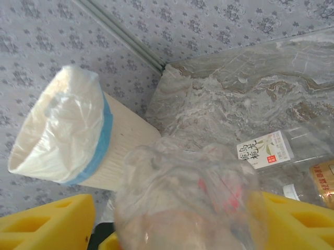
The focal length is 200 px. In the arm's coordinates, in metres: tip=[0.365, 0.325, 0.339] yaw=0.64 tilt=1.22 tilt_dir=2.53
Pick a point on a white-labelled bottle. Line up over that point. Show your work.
White-labelled bottle: pixel (263, 149)
Going straight down, the gripper lands at: (170, 202)
Error right in the image ≈ -0.012 m (as if seen from straight overhead; perspective puts the point's pixel right of the landing spot)
Error up in the image ≈ 0.148 m
Image right, in the arm's axes = (cos(yaw), sin(yaw)) = (cos(0.64), sin(0.64)) = (0.802, 0.597)
Image up, in the arm's axes = (-sin(yaw), cos(yaw)) = (-0.597, 0.802)
Move = error right × image right + error up × image up = -0.012 × (0.802, 0.597) + 0.148 × (-0.597, 0.802) = (-0.098, 0.112) m
New position = tip + move = (0.365, 0.325) + (-0.098, 0.112) = (0.267, 0.437) m
Length of the move = √((-0.098)² + 0.112²) = 0.149 m
Already lined up (within 0.02 m)? 0.149 ≥ 0.02, so no
